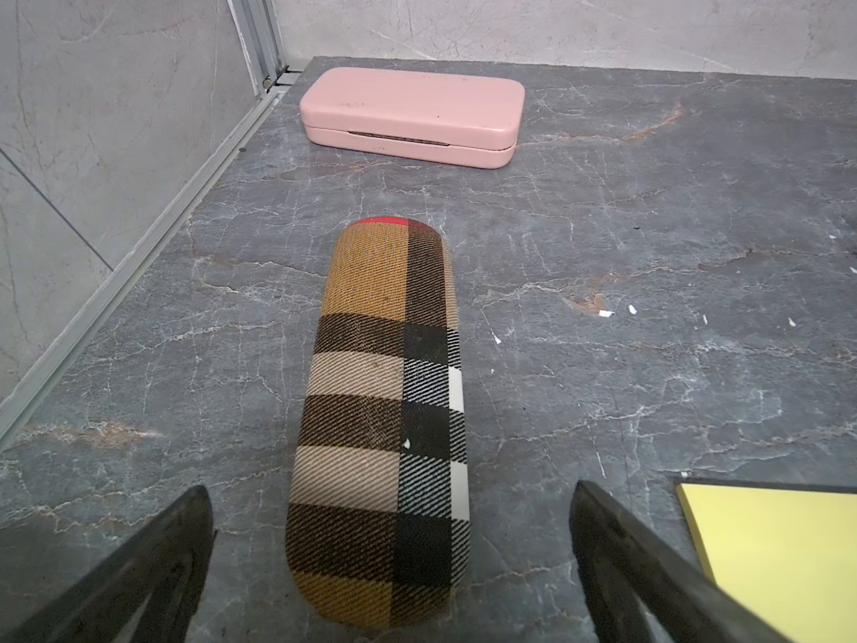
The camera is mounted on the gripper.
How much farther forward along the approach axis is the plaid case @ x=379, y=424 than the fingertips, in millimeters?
around 29 millimetres

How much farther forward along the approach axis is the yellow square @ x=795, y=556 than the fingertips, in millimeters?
around 9 millimetres

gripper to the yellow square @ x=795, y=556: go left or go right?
right

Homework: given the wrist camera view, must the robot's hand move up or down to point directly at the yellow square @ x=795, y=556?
down

